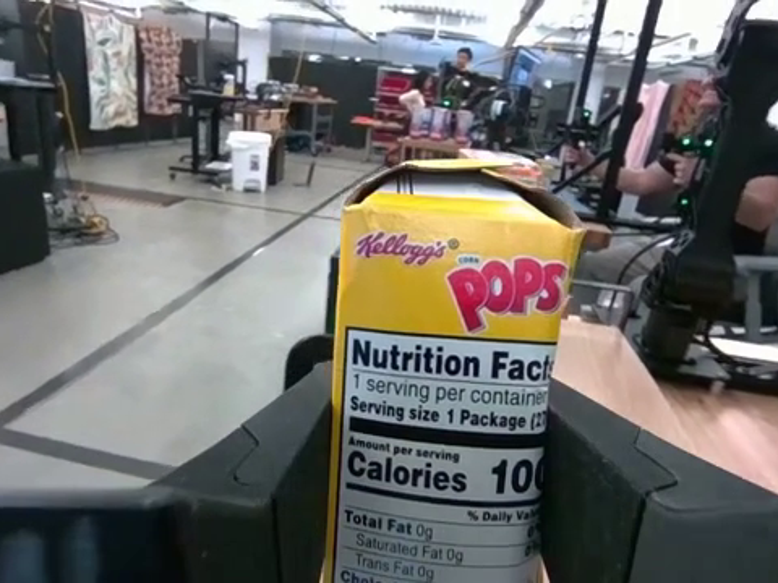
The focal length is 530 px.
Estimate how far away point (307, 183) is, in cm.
602.1
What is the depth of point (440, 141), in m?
2.08
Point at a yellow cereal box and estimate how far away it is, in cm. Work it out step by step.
Position in the image: (453, 381)
Edge pixels: (333, 367), (550, 381)
Size in pixels = √((550 − 333)² + (381 − 367)²) = 217 px
Real size ≈ 3.3 cm
Depth = focal length × real size / size in pixels = 530 × 3.3 / 217 = 8.1 cm
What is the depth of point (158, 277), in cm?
307.4
